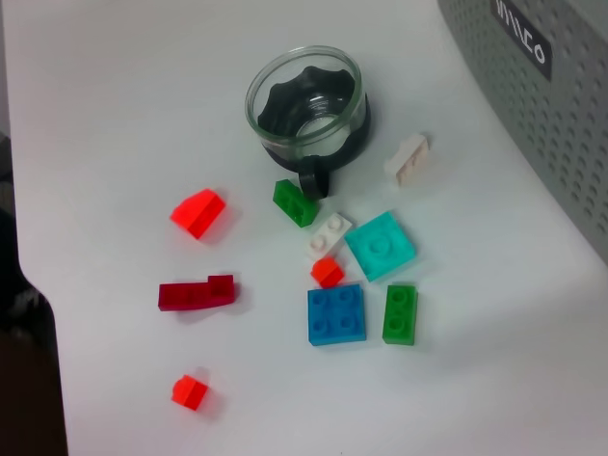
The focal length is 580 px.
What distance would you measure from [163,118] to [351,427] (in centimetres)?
28.0

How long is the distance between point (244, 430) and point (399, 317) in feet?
0.35

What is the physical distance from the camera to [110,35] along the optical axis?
0.53 m

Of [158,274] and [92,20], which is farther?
[92,20]

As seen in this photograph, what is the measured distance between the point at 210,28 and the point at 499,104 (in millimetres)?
264

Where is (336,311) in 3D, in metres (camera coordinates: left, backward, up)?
(-0.019, -0.330, -0.048)

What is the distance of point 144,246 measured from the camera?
1.338 feet

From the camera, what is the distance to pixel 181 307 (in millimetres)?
361

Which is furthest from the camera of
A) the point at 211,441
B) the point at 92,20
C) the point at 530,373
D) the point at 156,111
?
the point at 92,20

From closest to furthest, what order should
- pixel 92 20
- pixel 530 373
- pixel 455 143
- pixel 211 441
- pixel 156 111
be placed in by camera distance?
1. pixel 530 373
2. pixel 211 441
3. pixel 455 143
4. pixel 156 111
5. pixel 92 20

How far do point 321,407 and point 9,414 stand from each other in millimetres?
884

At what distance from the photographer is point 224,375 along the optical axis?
0.34 meters

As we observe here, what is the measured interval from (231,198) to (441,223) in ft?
0.48

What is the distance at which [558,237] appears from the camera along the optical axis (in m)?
0.32

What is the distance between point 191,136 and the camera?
0.44 m

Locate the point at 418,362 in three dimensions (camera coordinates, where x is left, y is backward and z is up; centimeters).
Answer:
(-6.1, -31.2, -7.2)

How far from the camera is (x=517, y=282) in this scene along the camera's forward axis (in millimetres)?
314

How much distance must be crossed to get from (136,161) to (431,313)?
10.02 inches

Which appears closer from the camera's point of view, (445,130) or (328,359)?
(328,359)

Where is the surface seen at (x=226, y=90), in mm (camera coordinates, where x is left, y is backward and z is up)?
(59, -453, 106)

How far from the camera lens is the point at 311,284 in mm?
353

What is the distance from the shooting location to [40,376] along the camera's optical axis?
1166 millimetres

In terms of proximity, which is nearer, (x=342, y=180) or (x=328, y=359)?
(x=328, y=359)
